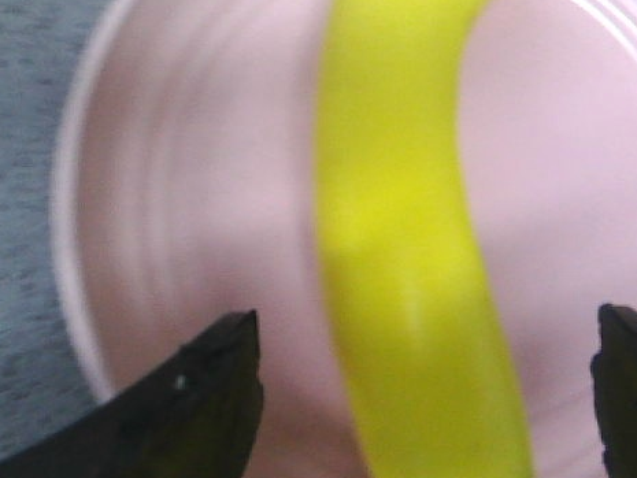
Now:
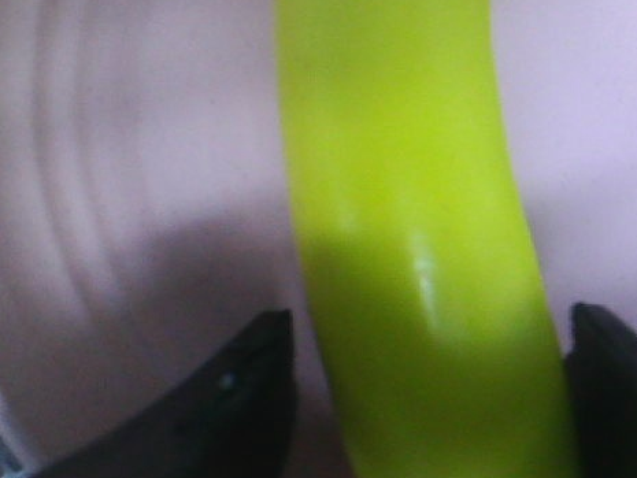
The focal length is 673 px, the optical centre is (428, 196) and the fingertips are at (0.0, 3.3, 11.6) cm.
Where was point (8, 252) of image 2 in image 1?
[103, 248]
